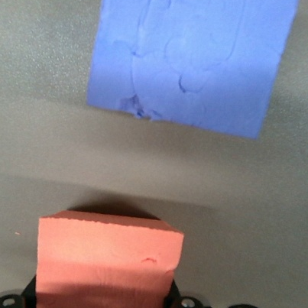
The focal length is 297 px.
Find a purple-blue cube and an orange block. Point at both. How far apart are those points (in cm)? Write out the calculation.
Purple-blue cube: pixel (195, 57), depth: about 9.7 cm
Orange block: pixel (106, 283), depth: about 11.5 cm
Gap across the image: about 8.6 cm
Depth gap = 11.5 - 9.7 = 1.8 cm
Distance = sqrt(gap across the image^2 + depth gap^2) = sqrt(8.6^2 + 1.8^2) = 8.8 cm
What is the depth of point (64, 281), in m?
0.115
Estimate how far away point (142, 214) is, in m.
0.176
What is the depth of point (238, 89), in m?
0.100
